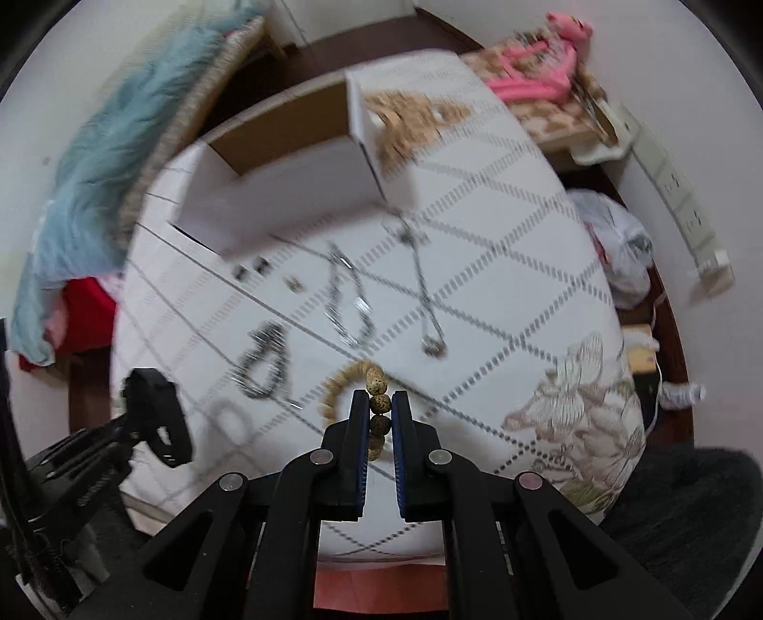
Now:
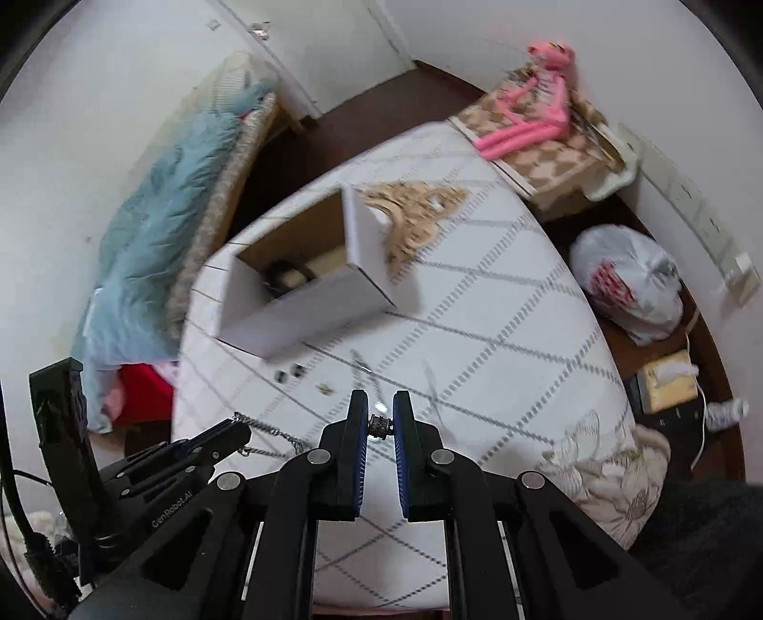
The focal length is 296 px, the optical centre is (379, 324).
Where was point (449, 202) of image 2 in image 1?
[451, 115]
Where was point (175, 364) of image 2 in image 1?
[120, 276]
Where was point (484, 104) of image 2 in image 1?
[484, 55]
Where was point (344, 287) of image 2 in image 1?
[337, 165]
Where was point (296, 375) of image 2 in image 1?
[259, 270]
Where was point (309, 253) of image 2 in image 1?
[291, 145]
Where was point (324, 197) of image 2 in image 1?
[324, 87]
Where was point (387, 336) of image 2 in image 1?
[373, 230]
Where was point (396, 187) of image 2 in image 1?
[393, 95]
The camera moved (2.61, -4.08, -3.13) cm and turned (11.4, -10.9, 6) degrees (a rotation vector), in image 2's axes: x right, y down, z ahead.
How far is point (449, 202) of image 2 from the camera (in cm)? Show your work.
In image 1: (451, 115)
Lens distortion: too large to triangulate
Depth ~ 29.4 cm
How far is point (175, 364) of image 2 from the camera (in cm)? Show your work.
In image 1: (120, 276)
Lens distortion: too large to triangulate
Depth ~ 53.9 cm
